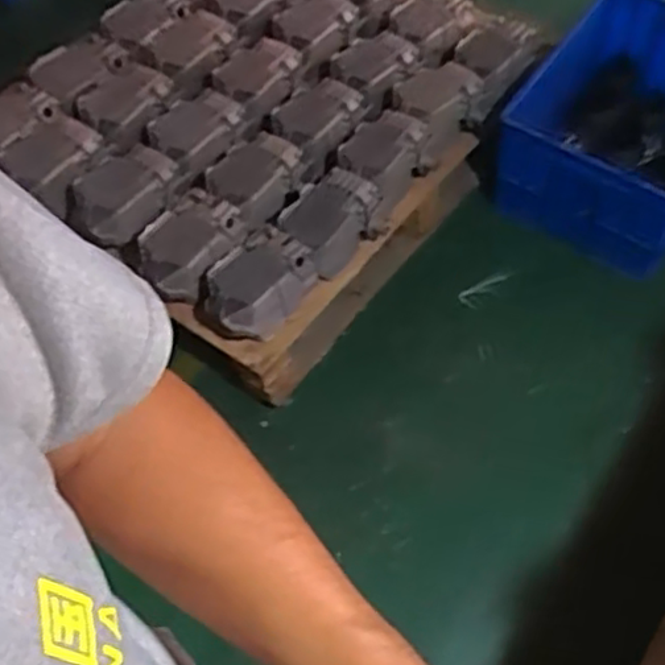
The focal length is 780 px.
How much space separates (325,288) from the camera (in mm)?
1632

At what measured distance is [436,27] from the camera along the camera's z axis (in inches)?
77.39

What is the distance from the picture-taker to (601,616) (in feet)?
4.156

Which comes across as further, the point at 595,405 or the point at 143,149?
the point at 143,149

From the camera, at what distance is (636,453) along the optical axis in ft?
4.814

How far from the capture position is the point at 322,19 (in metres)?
2.003

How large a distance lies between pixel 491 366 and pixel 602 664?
2.198ft

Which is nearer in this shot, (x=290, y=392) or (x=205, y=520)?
(x=205, y=520)

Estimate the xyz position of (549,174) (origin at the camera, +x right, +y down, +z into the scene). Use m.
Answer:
(0.476, -0.332, 1.707)

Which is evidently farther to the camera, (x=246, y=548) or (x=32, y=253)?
(x=246, y=548)

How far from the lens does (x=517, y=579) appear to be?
4.233 feet

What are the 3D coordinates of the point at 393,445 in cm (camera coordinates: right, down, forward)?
(12.9, 23.4, 156.6)

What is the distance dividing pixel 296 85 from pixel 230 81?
0.476 ft

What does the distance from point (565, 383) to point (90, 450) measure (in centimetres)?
134.3

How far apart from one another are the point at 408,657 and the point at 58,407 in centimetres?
19.4

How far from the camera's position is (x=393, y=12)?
198.9cm

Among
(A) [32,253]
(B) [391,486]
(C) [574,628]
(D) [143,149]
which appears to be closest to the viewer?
(A) [32,253]

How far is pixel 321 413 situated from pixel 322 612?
1235 millimetres

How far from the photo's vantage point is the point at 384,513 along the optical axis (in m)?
1.444

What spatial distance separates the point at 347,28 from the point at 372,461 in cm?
104.4

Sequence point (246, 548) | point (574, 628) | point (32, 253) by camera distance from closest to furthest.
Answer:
point (32, 253), point (246, 548), point (574, 628)

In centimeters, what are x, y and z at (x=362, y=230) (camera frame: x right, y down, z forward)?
(7.1, -19.6, 164.4)

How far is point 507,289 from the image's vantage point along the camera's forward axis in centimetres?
174.9
